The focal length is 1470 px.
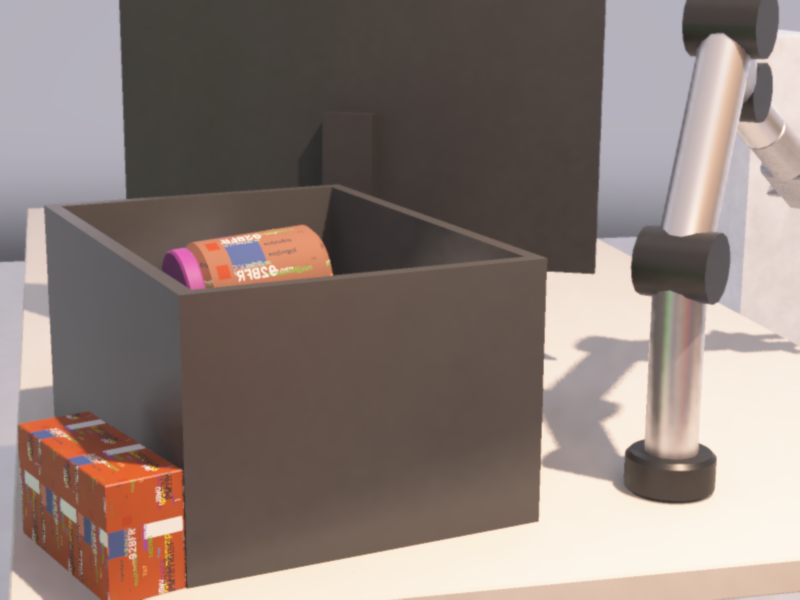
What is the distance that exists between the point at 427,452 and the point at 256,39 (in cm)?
64.6

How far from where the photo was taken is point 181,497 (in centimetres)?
105.6

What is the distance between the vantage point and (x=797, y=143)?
1532mm

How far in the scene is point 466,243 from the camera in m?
1.24

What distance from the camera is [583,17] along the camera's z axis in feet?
5.02

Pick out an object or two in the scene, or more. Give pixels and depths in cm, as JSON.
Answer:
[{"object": "box", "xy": [103, 506], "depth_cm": 102.6}]

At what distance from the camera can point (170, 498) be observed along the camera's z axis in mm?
1051

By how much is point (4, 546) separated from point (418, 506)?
2.09 m

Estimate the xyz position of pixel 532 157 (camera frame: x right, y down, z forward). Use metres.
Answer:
(0.142, -0.152, 1.574)

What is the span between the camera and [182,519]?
41.74 inches

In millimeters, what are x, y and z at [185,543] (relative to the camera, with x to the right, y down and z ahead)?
(-155, 176, 1066)

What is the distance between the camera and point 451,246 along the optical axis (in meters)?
1.27

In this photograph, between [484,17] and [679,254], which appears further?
[484,17]

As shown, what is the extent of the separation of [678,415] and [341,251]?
15.94 inches

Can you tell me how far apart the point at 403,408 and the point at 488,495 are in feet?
0.37

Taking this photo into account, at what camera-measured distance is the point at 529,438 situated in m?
1.18

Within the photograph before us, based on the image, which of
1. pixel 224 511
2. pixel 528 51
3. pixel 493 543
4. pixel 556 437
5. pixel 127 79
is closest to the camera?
pixel 224 511

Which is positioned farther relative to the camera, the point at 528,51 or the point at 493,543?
the point at 528,51
